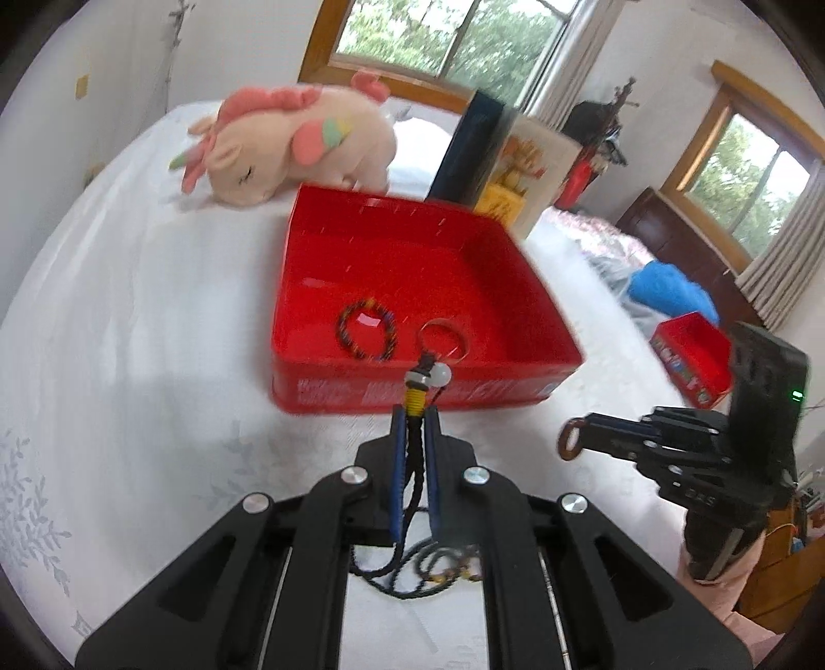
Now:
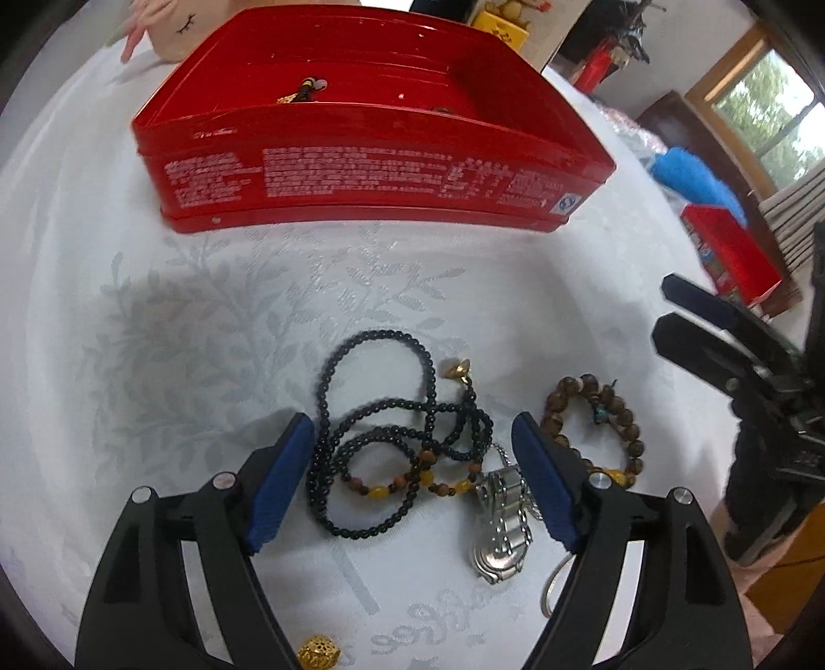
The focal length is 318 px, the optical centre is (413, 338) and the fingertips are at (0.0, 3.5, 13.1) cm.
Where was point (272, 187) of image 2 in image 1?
[366, 400]
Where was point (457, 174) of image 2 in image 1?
[480, 389]
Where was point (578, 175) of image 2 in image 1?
[558, 374]
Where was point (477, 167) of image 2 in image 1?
[492, 384]
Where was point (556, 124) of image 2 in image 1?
[542, 332]
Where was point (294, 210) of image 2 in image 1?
[375, 409]
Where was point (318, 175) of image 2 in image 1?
[397, 395]
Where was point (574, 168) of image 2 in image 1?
[555, 372]
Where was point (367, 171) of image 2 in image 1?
[427, 393]
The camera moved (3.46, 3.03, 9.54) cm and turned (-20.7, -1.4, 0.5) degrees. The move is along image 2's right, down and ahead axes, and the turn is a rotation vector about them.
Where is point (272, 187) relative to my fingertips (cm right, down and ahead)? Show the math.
Same point in image 1: (366, 400)
Lens distortion: too large to triangulate
Estimated depth ≈ 11.7 cm
Right of the camera ≈ -6.1 cm
Down from the camera ≈ -6.6 cm
Offset = (right, down, depth) − fingertips = (-6.1, -6.6, 11.7) − (0.0, 3.5, 13.1) = (-6.1, -10.1, -1.4) cm
If I closed now, would that point be between the fingertips? no
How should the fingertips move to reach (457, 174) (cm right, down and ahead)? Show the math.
Same point in image 1: (480, 389)
Lens distortion: too large to triangulate
Estimated depth ≈ 13.3 cm
Right of the camera ≈ 2.0 cm
Down from the camera ≈ -7.6 cm
Offset = (right, down, depth) − fingertips = (2.0, -7.6, 13.3) − (0.0, 3.5, 13.1) = (2.0, -11.1, 0.2) cm
If I closed now, would that point be between the fingertips? no
